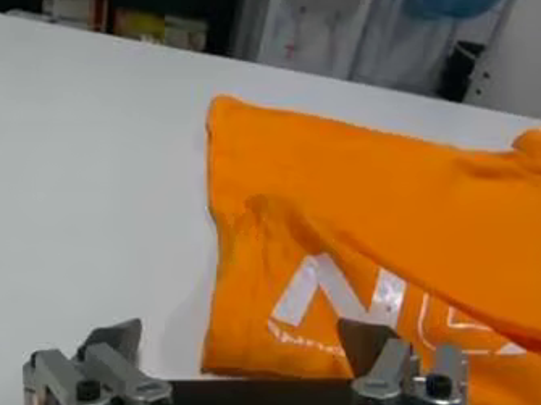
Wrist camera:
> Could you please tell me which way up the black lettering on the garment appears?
The lettering is white, not black.
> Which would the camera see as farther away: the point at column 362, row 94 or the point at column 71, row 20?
point at column 71, row 20
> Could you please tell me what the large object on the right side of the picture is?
It is a folded orange garment, probably a T-shirt, with white printing on it.
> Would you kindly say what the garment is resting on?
On a white table-like surface.
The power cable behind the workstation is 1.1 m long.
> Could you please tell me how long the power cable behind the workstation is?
1.1 m
